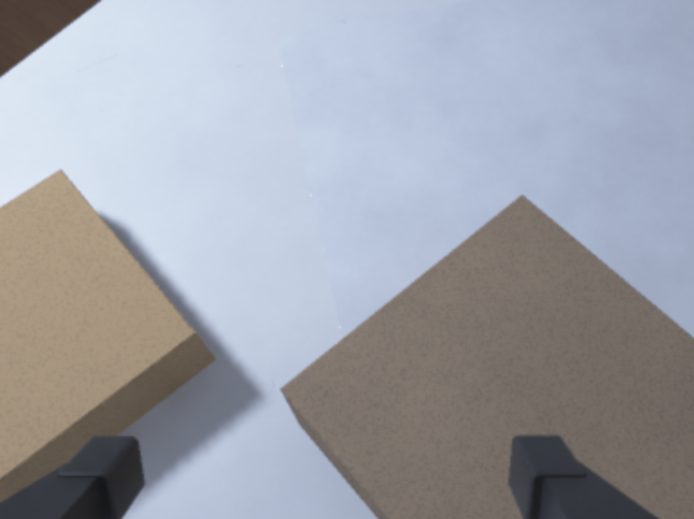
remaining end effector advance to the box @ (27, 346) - 15.1 cm
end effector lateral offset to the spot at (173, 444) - 9.2 cm left
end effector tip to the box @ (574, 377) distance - 14.6 cm
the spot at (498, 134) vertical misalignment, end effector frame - 7.3 cm up
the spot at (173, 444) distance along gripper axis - 15.4 cm
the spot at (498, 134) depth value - 36.3 cm
